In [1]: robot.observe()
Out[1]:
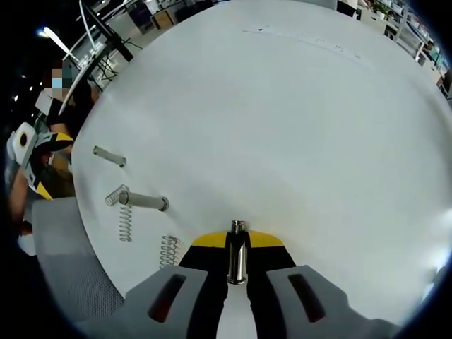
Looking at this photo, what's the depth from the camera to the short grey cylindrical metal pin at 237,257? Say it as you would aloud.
eleven centimetres

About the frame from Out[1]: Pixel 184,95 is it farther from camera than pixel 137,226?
yes

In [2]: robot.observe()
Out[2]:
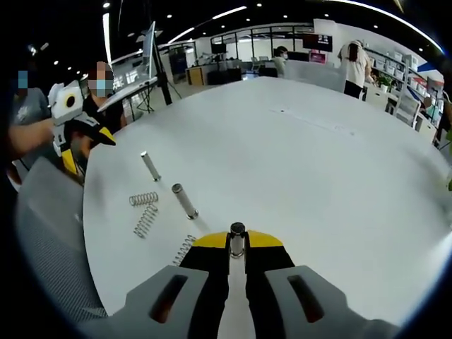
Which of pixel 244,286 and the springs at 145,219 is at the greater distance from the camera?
the springs at 145,219

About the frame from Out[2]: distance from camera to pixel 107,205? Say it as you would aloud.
twenty centimetres

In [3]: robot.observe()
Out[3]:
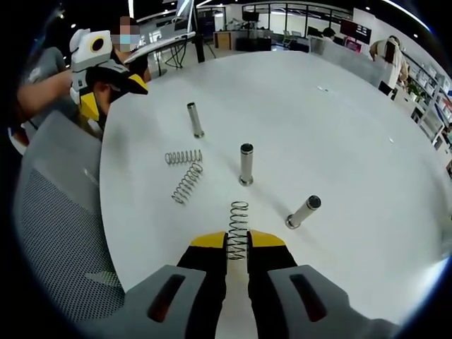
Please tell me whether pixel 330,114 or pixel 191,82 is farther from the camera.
pixel 191,82

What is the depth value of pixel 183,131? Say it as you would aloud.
twenty-four centimetres

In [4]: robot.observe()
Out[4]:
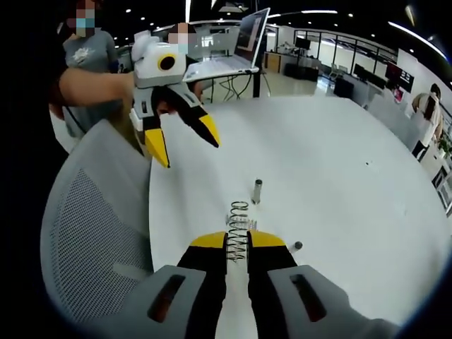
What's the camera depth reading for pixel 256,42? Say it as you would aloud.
thirty-seven centimetres

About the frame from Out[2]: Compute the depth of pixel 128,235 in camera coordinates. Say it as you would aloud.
sixteen centimetres

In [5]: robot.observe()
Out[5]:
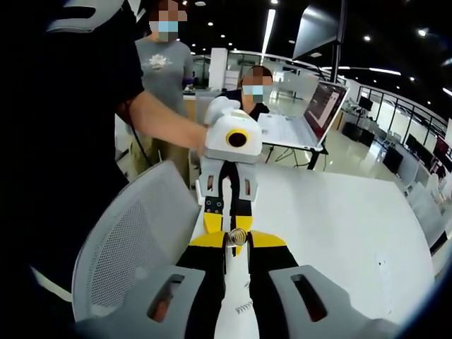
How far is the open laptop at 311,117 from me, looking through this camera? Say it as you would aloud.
fifty-nine centimetres

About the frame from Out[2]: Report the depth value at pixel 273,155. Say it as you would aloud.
twenty-six centimetres

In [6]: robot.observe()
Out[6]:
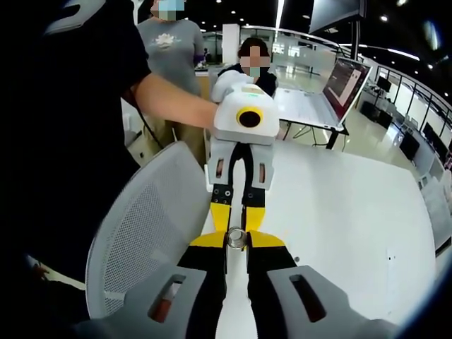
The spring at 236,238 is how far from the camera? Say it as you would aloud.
eleven centimetres

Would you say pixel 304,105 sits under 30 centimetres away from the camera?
no

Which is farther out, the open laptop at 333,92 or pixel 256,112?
the open laptop at 333,92

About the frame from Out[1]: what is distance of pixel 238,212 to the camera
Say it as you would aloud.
thirteen centimetres

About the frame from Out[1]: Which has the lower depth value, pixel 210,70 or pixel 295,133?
pixel 295,133

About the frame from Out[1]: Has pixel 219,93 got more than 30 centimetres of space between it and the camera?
no

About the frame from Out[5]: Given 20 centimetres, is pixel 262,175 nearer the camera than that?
no

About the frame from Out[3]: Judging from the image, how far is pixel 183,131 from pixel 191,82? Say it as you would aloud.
twenty-three centimetres

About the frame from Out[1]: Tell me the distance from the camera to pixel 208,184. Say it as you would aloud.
fourteen centimetres

